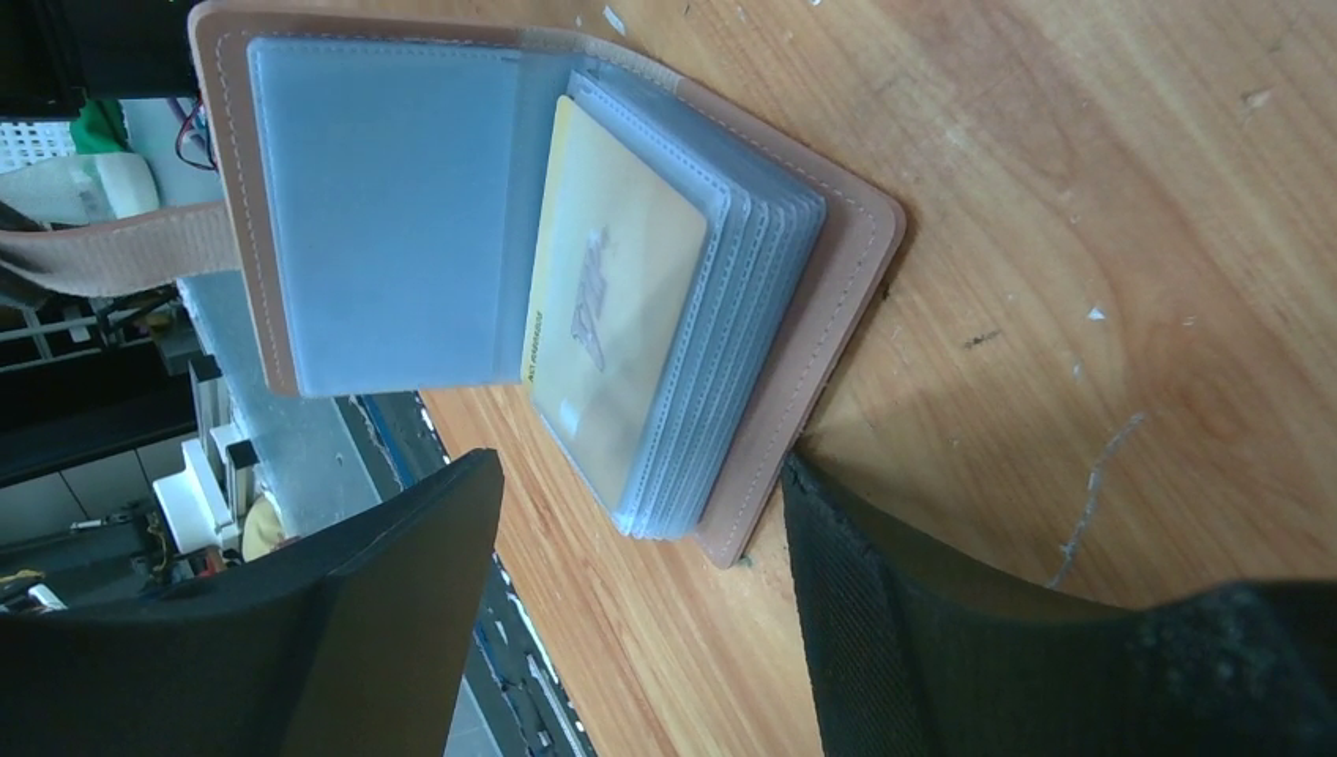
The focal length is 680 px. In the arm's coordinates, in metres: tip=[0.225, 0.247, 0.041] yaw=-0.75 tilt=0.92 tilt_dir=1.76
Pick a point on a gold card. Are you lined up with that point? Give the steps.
Gold card: pixel (620, 224)
Where the gripper would land if it went straight down: (643, 460)
Gap right in the picture ≈ -0.007 m
Gap up in the picture ≈ 0.050 m
Picture right, in the arm's axes = (cos(yaw), sin(yaw)) = (cos(-0.75), sin(-0.75)) = (0.732, -0.682)
Picture up, in the arm's axes = (-sin(yaw), cos(yaw)) = (0.682, 0.732)
Move = gap right × picture right + gap up × picture up = -0.007 × (0.732, -0.682) + 0.050 × (0.682, 0.732) = (0.029, 0.041) m
Goal = tip + move = (0.225, 0.247) + (0.029, 0.041) = (0.254, 0.288) m
Length of the move = √(0.029² + 0.041²) = 0.050 m
Lined up (within 0.02 m)? 0.050 ≥ 0.02, so no
